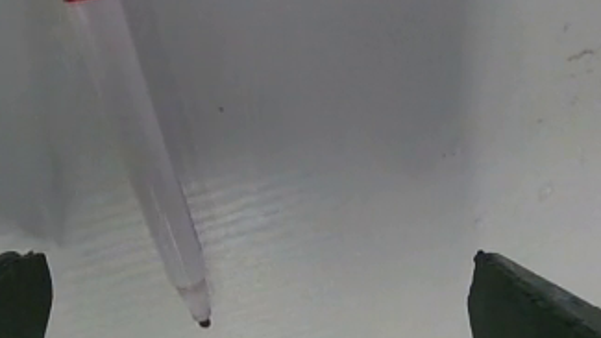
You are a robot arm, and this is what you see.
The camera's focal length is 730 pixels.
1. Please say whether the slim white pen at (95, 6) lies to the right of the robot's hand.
No
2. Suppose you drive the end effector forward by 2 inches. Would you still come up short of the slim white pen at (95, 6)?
No
